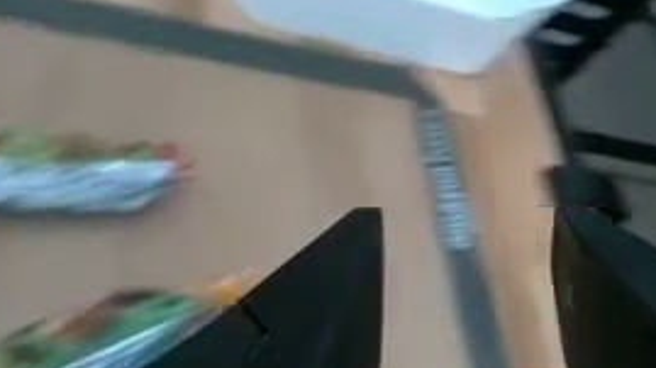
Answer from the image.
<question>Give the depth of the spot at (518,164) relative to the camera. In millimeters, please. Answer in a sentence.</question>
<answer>The spot at (518,164) sits 487 mm from the camera.</answer>
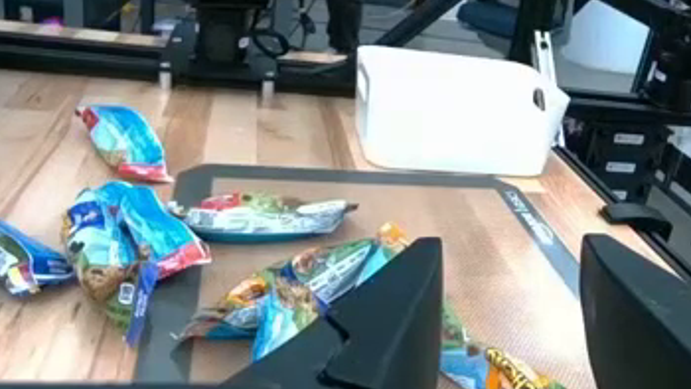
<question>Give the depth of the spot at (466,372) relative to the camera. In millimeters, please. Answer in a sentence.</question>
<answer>The spot at (466,372) sits 337 mm from the camera.</answer>
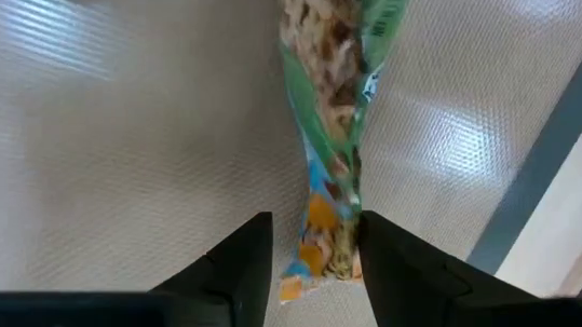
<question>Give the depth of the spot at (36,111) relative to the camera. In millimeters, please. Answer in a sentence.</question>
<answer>The spot at (36,111) sits 100 mm from the camera.</answer>
